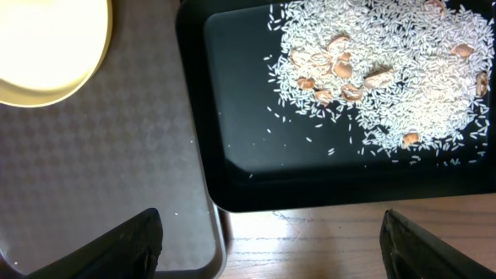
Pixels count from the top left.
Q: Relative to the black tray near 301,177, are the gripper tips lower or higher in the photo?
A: Lower.
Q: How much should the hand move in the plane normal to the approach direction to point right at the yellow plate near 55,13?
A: Left by 200 millimetres, up by 68 millimetres.
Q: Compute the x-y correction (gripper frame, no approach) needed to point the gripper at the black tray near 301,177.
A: Right by 33 millimetres, down by 84 millimetres.
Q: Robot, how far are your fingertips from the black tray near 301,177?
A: Approximately 185 millimetres.
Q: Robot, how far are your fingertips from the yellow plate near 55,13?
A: Approximately 294 millimetres.
